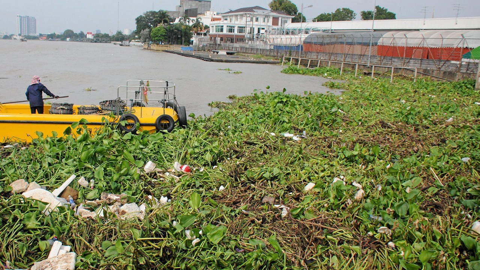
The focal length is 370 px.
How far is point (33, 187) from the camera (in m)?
4.430
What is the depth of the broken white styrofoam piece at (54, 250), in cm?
348.0
